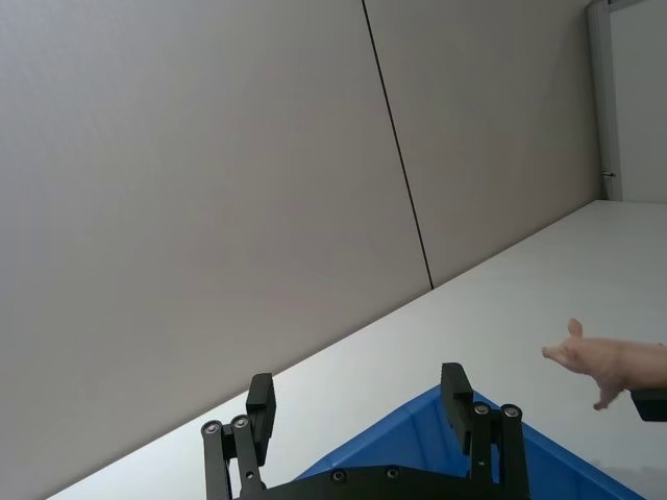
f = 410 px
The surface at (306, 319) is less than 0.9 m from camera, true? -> Yes
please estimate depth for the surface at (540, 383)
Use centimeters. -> From the lens, the surface at (540, 383) is about 40.8 cm away.
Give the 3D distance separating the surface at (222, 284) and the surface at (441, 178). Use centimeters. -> The Euclidean distance from the surface at (222, 284) to the surface at (441, 178) measures 36.1 cm.
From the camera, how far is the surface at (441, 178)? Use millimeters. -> The range from the camera to the surface at (441, 178) is 634 mm.
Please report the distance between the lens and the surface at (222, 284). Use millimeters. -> The surface at (222, 284) has a depth from the camera of 514 mm.
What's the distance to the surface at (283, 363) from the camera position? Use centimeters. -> The surface at (283, 363) lies at roughly 56.8 cm from the camera.
